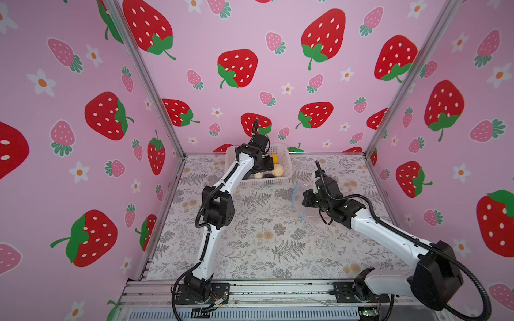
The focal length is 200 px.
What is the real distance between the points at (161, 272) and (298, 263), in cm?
57.6
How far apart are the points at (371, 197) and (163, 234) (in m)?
1.057
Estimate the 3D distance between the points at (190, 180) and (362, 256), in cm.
94.8
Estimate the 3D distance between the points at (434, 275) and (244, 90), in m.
0.942
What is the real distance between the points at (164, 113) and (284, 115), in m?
0.632
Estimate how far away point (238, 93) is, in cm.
96.9
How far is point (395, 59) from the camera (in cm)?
85.2
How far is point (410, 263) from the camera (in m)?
0.452
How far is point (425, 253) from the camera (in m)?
0.430
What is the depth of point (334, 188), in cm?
63.0
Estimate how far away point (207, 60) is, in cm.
85.8
